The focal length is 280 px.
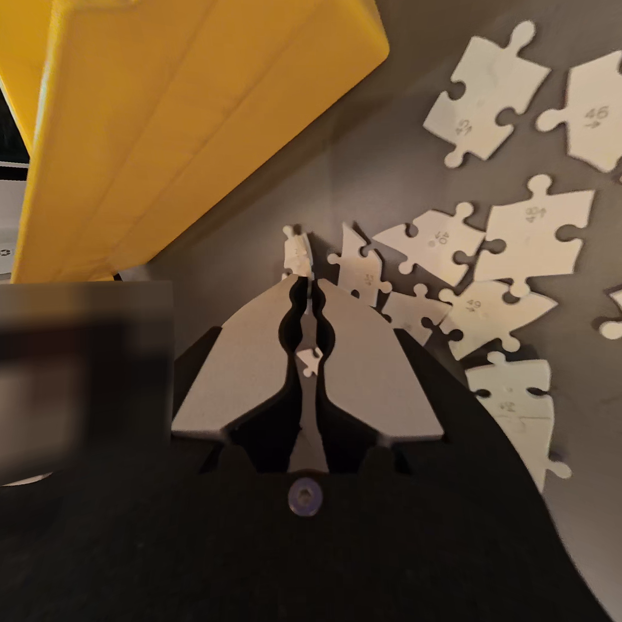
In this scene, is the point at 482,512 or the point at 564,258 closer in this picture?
the point at 482,512

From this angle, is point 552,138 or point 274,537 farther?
point 552,138

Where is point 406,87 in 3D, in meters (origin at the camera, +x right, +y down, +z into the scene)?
(0.037, -0.087, 0.106)

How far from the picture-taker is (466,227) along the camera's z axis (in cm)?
10.7

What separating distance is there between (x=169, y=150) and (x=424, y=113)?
9.7 cm

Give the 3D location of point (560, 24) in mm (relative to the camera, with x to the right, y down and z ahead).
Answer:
(73, -84, 80)

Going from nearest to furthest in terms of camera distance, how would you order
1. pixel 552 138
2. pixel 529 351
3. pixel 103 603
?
pixel 103 603, pixel 552 138, pixel 529 351

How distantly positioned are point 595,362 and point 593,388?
10mm

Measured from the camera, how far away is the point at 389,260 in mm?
131

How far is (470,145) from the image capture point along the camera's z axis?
0.324 ft

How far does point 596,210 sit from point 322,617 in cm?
12.4

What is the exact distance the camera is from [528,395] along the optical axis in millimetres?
111

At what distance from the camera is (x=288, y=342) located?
97mm

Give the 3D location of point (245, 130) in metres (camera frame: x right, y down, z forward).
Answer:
(-0.027, -0.074, 0.111)

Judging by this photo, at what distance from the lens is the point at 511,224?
99 millimetres

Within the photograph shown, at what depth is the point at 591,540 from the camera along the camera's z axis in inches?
4.61

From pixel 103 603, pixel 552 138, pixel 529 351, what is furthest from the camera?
pixel 529 351

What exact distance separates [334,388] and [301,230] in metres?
0.10

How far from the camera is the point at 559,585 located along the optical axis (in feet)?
0.15

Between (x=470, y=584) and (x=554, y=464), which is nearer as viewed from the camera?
(x=470, y=584)

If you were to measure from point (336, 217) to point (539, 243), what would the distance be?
83 millimetres

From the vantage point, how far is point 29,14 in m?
0.20

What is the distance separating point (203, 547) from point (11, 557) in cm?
38.7
